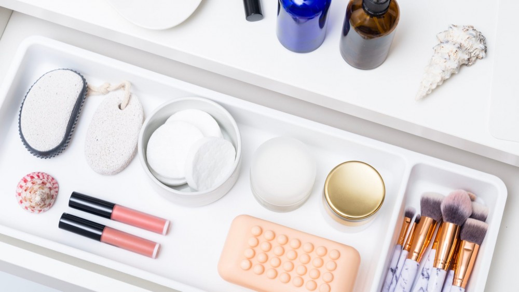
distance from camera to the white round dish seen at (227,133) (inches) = 30
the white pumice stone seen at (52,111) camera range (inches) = 30
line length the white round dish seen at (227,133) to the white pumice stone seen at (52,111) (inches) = 7
